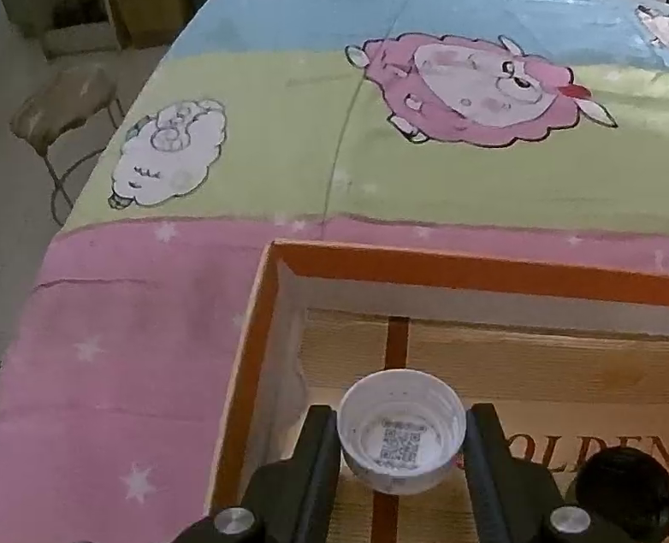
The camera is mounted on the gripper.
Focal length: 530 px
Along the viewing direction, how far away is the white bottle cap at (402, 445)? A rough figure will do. 12 centimetres
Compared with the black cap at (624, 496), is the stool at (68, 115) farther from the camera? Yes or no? yes
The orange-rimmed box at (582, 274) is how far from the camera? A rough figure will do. 13 centimetres
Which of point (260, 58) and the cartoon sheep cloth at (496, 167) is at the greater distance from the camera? point (260, 58)
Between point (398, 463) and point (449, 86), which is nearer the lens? point (398, 463)
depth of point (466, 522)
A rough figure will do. 12 centimetres
